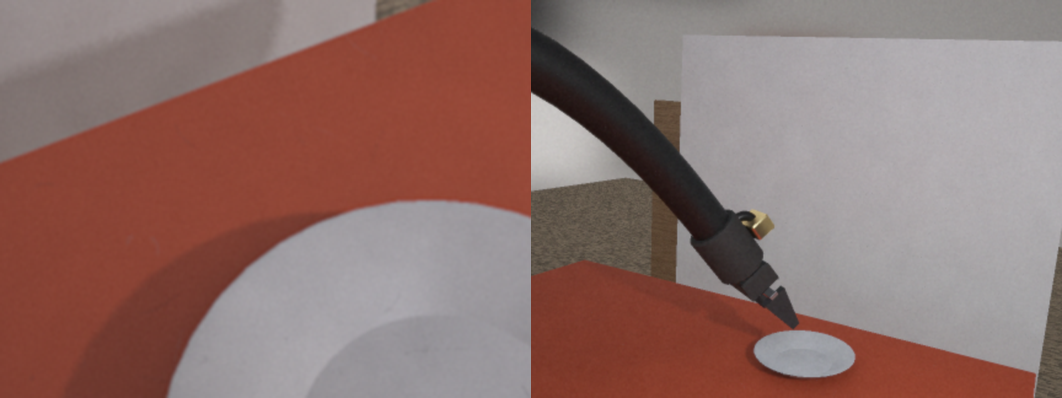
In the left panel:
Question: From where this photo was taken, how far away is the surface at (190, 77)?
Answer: 75.0 centimeters

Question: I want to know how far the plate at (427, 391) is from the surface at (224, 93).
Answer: 14.4 centimeters

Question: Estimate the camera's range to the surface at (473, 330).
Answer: 21.1 centimeters

